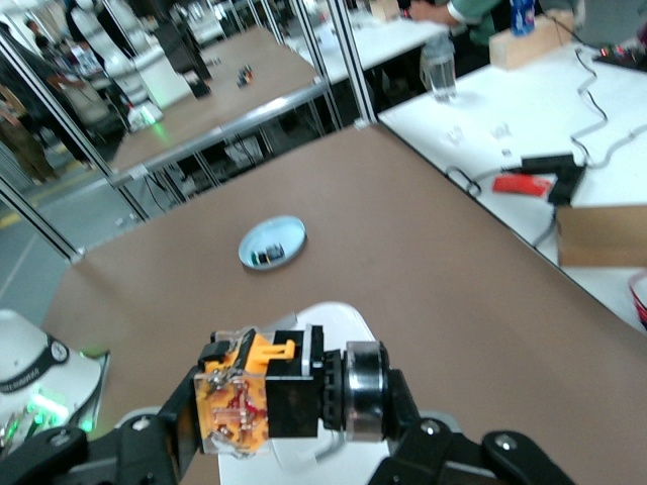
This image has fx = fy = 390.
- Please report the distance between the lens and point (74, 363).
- Approximately 830 millimeters
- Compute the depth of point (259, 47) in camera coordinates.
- Approximately 3038 millimeters
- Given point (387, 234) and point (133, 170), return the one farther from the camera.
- Point (133, 170)
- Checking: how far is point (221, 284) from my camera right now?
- Approximately 981 millimeters
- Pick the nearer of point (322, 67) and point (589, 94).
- Point (589, 94)
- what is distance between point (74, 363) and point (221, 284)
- Approximately 352 millimeters
